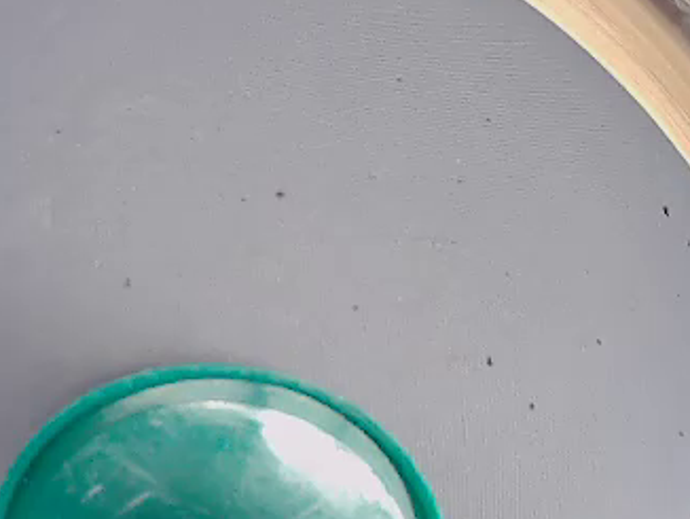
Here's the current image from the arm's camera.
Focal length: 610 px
What depth would a depth sensor at the camera report for the green lid at pixel (214, 515)? A rough figure will do. Answer: 9 cm
How far is it from the spot at pixel (511, 371) over to the spot at pixel (94, 34)? A rough figure will do. Answer: 11 cm
Can you tell me which is farther away, the spot at pixel (619, 64) or the spot at pixel (511, 371)? Answer: the spot at pixel (619, 64)
What's the depth to the spot at pixel (454, 397)? A rough figure will do. Answer: 10 cm
Tell me the distance from the camera to the spot at pixel (151, 106). A rough figure will do. Answer: 11 cm
Distance of the spot at pixel (94, 34) from the lens? A rough figure will do. Answer: 11 cm
Give me the depth of the spot at pixel (147, 13). A rough figure will do. Answer: 11 cm
